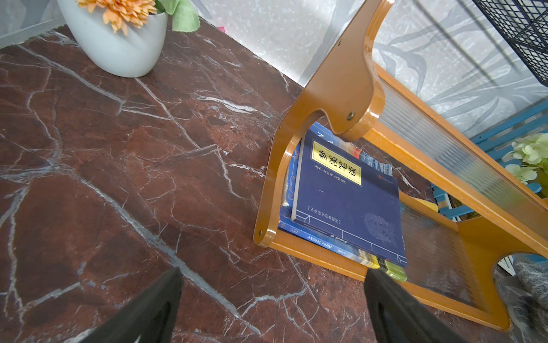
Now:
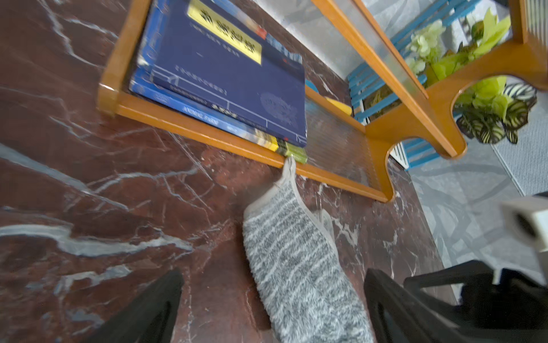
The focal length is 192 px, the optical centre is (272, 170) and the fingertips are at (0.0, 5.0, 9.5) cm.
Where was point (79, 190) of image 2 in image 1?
[232, 314]
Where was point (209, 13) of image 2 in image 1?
[324, 151]
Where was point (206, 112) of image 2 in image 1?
[324, 238]
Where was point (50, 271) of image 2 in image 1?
out of view
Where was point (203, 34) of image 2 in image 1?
[321, 171]
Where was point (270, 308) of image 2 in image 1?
out of view
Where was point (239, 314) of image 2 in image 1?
out of view
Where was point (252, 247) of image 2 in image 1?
out of view
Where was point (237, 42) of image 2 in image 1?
[343, 170]
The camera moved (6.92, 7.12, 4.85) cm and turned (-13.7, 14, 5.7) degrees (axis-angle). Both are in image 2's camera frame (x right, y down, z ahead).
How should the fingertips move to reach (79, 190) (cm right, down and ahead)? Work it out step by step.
Same point in image 1: (232, 314)
Lens distortion: small
Without the rotation = (232, 314) rotated by (13.7, -14, -5.7) degrees = (201, 264)
Parallax in x = 201 - 79 = 122 px
Pixels from centre = 201 - 272 = -71 px
Depth = (focal length × move right - pixels from centre × move ahead) / parallax = (192 × 6.92 - (-71) × 4.85) / 122 = (1328.64 - (-344.35)) / 122 = 1672.99 / 122 = 13.7 cm
Right of the camera ≈ -13.9 cm
Down from the camera ≈ 1.3 cm
From the fingertips = (right, down, depth) - fingertips = (-13.9, 1.3, 13.7) - (0.0, 5.0, 9.5) = (-13.9, -3.7, 4.2) cm
Is that point where the fingertips would close? no
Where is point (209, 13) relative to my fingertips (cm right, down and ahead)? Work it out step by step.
Same point in image 1: (324, 151)
Lens distortion: small, but non-square pixels can throw off triangulation
Depth by eye ≈ 21.6 cm
Right of the camera ≈ -7.1 cm
Down from the camera ≈ -16.6 cm
From the fingertips = (right, down, depth) - fingertips = (-7.1, -16.6, 21.6) - (0.0, 5.0, 9.5) = (-7.1, -21.6, 12.1) cm
Is that point where the fingertips would close? no
